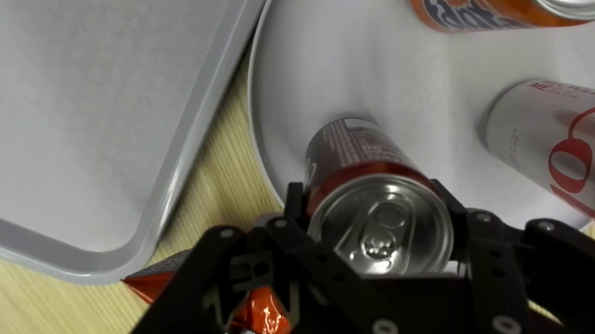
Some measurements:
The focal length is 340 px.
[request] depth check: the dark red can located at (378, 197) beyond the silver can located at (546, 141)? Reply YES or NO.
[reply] NO
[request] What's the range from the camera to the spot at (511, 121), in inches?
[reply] 7.7in
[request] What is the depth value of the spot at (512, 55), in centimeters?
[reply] 20.8cm
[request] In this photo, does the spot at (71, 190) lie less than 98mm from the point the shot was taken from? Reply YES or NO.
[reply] NO
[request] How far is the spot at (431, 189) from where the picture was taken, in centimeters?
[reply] 13.1cm
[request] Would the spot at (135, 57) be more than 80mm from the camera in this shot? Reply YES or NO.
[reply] YES
